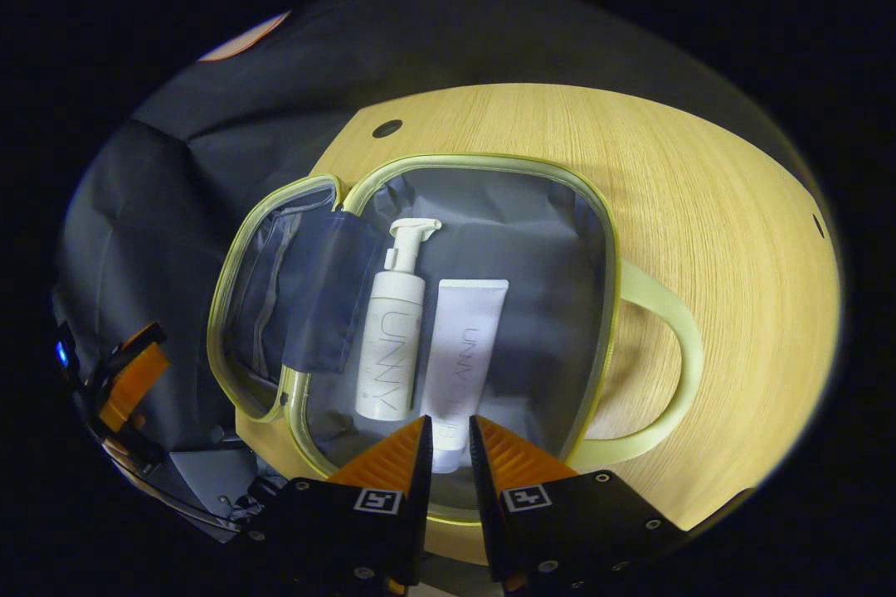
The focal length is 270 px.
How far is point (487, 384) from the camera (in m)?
0.196
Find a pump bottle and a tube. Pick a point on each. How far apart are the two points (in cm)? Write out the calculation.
Pump bottle: at (390, 340), depth ~ 19.5 cm
Tube: at (462, 356), depth ~ 19.7 cm
Offset across the image ~ 5.6 cm
Depth offset = 19.7 - 19.5 = 0.2 cm
Total distance = sqrt(offset across the image**2 + depth offset**2) = sqrt(5.6**2 + 0.2**2) = 5.6 cm
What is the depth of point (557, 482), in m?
0.063
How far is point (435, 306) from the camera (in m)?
0.223
